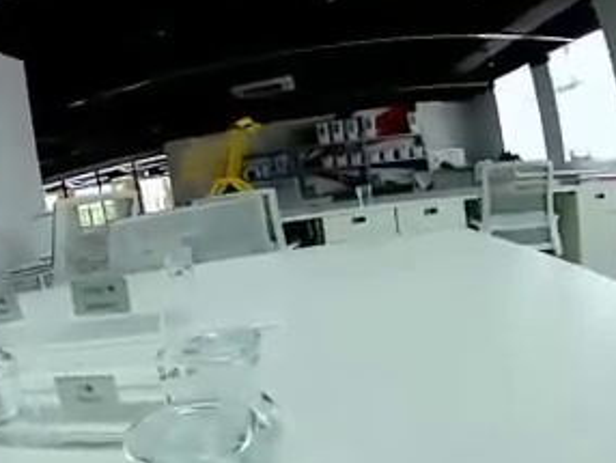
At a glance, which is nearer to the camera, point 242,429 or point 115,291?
point 242,429

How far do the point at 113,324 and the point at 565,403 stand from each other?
33.5cm

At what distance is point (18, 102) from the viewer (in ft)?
10.525

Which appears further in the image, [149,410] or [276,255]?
[276,255]

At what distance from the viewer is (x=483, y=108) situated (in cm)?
545.5

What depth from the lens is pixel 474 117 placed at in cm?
545.6

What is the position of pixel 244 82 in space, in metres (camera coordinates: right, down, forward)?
(-0.719, -1.893, 5.532)

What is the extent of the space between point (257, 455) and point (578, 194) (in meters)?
2.815

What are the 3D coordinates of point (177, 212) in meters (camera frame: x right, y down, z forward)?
(-0.351, -0.057, 1.207)

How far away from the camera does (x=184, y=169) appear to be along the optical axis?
568.7 cm

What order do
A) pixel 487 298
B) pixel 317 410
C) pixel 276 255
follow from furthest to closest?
pixel 276 255 > pixel 487 298 > pixel 317 410

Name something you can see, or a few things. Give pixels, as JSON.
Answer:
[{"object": "white bench", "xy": [608, 408]}, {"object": "clear rack", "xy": [35, 388]}]

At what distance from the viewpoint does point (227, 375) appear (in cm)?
18.5

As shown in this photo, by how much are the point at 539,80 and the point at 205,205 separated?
16.796 feet

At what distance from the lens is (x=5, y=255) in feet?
8.951

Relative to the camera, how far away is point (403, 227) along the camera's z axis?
2432 millimetres

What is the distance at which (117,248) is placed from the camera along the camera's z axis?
3.891 feet

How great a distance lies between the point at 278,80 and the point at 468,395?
5.569 metres
